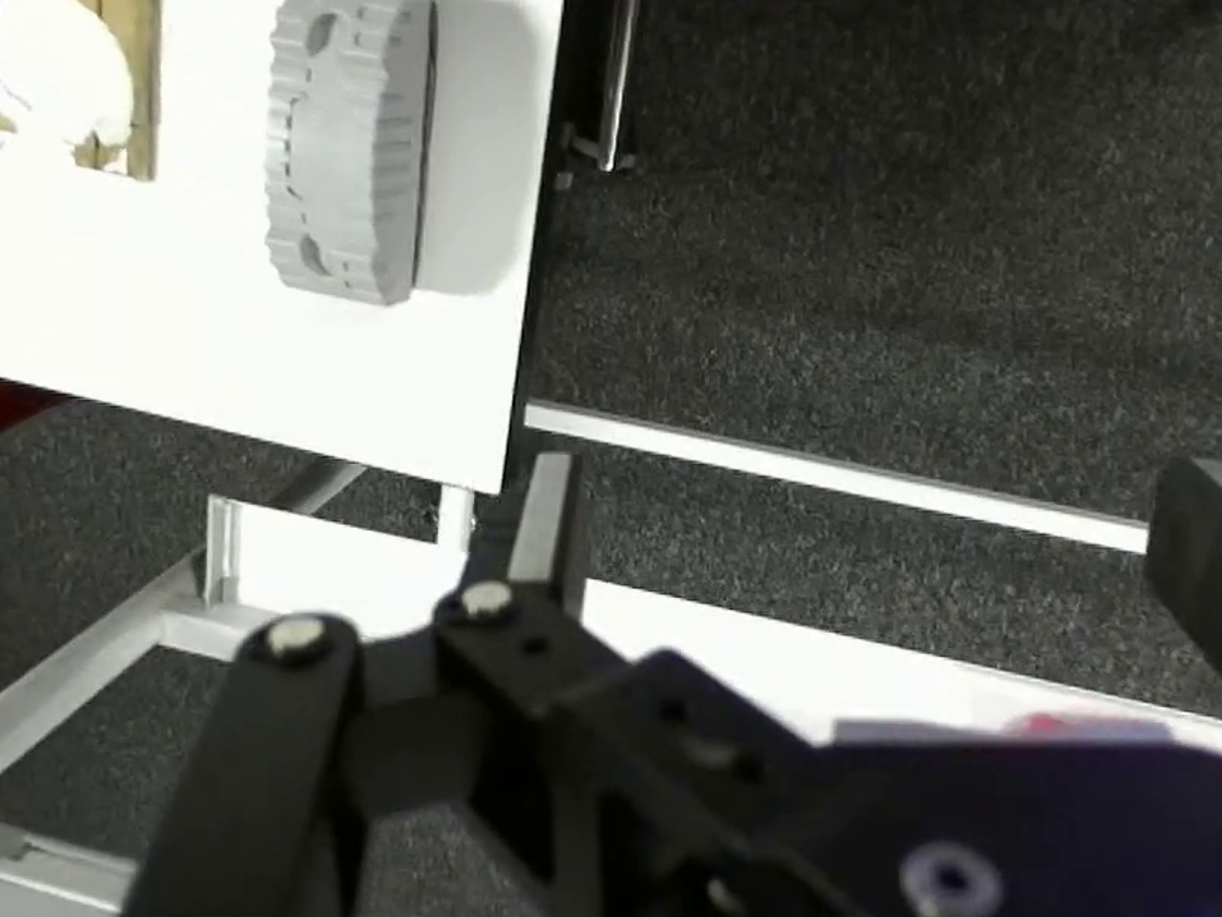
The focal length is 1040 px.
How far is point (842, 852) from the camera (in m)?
0.074
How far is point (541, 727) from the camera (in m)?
0.096
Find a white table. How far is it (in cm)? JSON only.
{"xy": [166, 279], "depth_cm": 52.7}
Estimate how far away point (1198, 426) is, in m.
1.192
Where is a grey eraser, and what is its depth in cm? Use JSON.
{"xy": [345, 142], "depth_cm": 43.1}
